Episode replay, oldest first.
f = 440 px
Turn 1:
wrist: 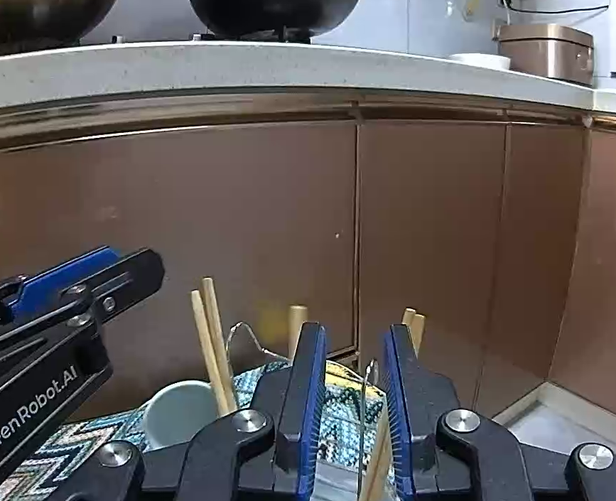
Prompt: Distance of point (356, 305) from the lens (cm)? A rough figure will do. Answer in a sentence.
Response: Relative to the camera, point (356, 305) sits at a depth of 57 cm.

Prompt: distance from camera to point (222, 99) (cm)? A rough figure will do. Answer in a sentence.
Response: The distance from the camera to point (222, 99) comes out to 40 cm.

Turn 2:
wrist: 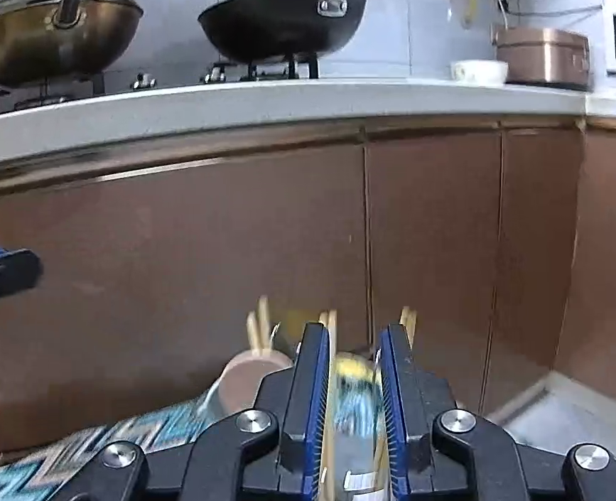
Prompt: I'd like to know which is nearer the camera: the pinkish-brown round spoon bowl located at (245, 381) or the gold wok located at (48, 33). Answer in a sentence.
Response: For the pinkish-brown round spoon bowl located at (245, 381) versus the gold wok located at (48, 33), closer to the camera is the pinkish-brown round spoon bowl.

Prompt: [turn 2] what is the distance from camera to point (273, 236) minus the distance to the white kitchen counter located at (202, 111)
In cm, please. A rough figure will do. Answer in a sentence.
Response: Relative to the camera, point (273, 236) is deeper than the white kitchen counter located at (202, 111) by 9 cm.

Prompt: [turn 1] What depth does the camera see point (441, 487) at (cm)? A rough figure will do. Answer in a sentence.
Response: The distance between the lens and point (441, 487) is 6 cm.

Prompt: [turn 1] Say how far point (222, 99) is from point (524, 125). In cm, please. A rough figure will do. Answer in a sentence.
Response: Between point (222, 99) and point (524, 125), the distance is 51 cm.

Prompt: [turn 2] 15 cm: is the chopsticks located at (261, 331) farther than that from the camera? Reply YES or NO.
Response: YES.

